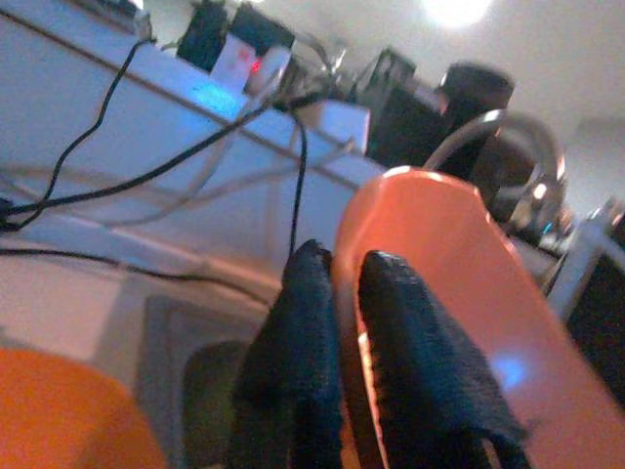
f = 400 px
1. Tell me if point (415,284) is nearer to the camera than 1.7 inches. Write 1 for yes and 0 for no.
0
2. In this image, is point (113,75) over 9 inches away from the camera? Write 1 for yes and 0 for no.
1
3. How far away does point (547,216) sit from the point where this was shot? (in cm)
34.3 centimeters.
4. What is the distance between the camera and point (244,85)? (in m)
0.496 meters.
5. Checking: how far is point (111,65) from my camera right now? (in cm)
38.9 centimeters.
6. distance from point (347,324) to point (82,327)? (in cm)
31.0 centimeters.
